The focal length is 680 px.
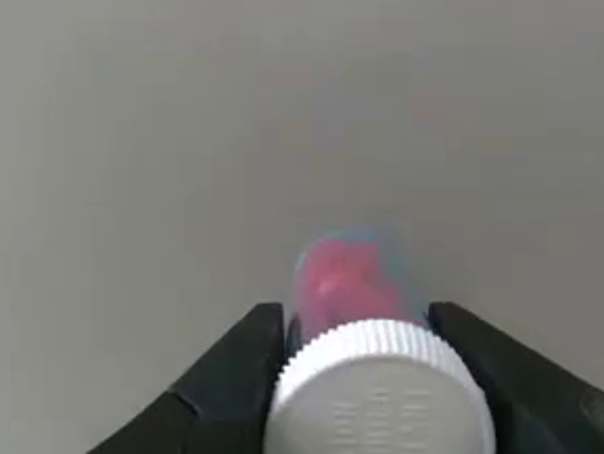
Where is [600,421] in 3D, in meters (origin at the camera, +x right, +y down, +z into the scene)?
(0.030, 0.019, 0.068)

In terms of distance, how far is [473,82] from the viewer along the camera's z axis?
0.14 m

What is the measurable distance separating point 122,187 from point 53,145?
0.070 feet

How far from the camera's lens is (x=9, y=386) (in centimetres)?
19.6

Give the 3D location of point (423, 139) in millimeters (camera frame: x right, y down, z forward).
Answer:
(25, -18, 142)

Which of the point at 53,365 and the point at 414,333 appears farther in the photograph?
the point at 53,365

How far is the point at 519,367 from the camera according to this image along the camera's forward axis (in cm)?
8.1

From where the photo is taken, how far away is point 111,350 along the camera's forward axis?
0.594 feet

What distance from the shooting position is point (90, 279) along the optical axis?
17.7cm

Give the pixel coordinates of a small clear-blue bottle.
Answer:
(364, 383)

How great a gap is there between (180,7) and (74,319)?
8.7 cm

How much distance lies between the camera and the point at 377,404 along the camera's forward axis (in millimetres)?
73

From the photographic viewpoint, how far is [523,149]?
0.14m

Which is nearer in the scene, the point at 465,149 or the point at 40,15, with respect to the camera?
the point at 465,149

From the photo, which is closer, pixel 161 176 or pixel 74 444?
pixel 161 176

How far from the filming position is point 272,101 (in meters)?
0.15

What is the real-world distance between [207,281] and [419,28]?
77mm

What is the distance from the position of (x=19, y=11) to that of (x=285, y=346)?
0.12 m
